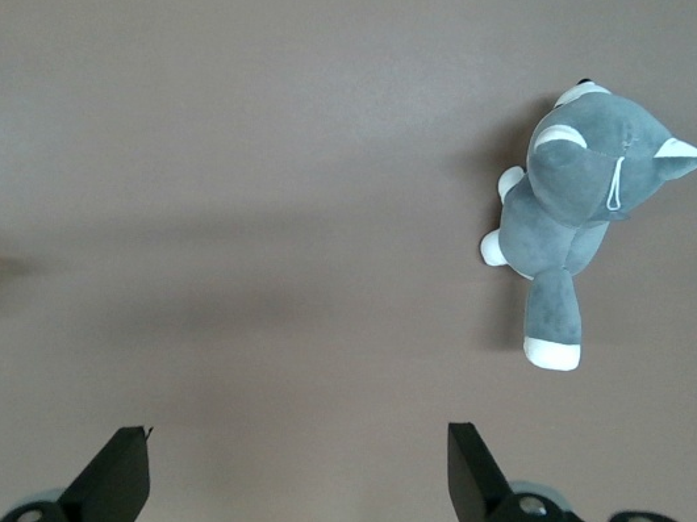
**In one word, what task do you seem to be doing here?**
Grasping

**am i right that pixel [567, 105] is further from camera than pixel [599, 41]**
no

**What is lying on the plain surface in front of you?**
A blue-grey and white stuffed animal is lying on the plain surface.

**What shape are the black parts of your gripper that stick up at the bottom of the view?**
They are wedge-shaped, with a sloping edge on one side.

